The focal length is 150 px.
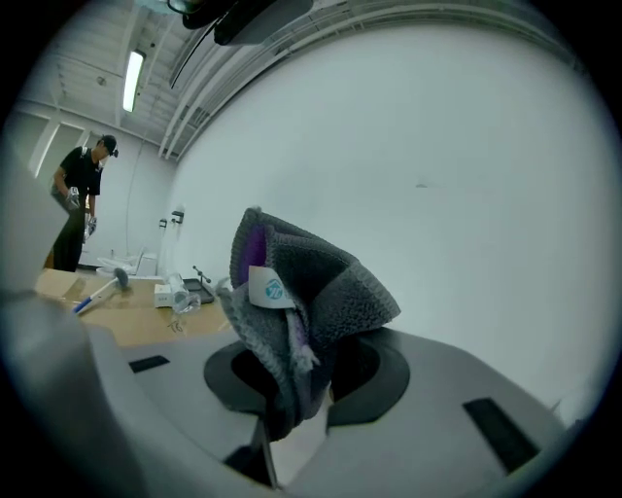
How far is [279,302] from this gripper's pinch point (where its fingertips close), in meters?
0.043

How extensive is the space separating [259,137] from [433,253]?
0.820m

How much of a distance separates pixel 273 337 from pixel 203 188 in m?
0.997

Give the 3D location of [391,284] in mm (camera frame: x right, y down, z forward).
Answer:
(161, 75, 269)

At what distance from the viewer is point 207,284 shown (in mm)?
544

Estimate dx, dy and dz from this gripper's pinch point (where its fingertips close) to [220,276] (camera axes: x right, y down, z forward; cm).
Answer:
(-35.4, 6.4, 41.3)

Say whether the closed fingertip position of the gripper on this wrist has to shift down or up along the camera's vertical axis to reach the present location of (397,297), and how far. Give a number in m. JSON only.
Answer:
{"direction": "down", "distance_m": 0.047}

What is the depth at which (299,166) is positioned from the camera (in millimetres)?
441

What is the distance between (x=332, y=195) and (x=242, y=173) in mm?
471

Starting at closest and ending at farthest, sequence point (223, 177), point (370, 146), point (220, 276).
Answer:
1. point (370, 146)
2. point (220, 276)
3. point (223, 177)

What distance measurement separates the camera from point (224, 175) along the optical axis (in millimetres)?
650

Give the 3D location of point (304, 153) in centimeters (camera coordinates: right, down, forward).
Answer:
(-2.2, -31.9, 44.5)

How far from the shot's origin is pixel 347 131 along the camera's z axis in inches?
15.04

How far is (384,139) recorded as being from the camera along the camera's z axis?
12.64 inches

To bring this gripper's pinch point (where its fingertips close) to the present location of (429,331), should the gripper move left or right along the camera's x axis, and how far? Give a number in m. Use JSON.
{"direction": "right", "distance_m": 0.238}

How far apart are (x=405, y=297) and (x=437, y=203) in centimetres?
20.7

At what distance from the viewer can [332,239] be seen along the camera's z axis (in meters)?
0.345

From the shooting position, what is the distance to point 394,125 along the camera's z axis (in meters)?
0.311

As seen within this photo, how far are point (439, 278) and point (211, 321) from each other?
56.8 cm

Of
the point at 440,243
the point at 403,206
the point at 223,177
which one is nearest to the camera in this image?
the point at 440,243

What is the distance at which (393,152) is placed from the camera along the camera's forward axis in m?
0.306

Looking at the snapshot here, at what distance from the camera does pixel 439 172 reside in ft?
0.808

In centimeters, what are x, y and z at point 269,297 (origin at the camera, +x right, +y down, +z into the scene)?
(-2.1, 2.6, 7.2)

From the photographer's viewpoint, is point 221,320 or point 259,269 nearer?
point 259,269

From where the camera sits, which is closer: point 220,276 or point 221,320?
point 221,320

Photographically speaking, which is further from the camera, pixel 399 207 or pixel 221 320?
pixel 221 320

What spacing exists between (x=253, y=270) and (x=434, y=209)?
0.348 metres
